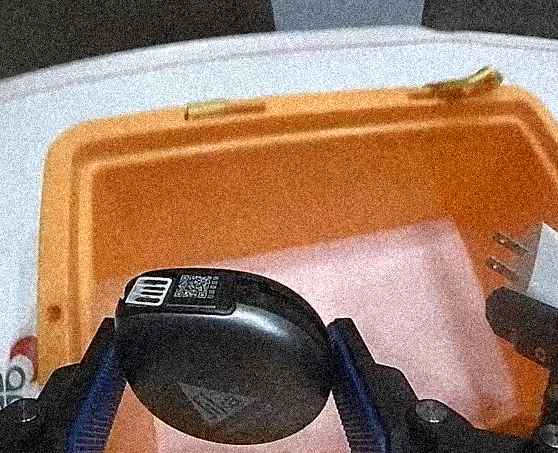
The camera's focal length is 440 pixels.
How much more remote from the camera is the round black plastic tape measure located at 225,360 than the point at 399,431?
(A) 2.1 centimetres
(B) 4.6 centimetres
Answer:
(A)
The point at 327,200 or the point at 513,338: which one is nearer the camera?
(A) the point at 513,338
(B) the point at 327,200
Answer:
(A)
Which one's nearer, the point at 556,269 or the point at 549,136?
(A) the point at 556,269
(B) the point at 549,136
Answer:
(A)
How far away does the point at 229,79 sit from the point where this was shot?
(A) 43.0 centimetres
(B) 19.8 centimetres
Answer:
(A)
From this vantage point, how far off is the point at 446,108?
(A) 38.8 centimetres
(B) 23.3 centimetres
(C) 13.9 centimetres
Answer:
(B)
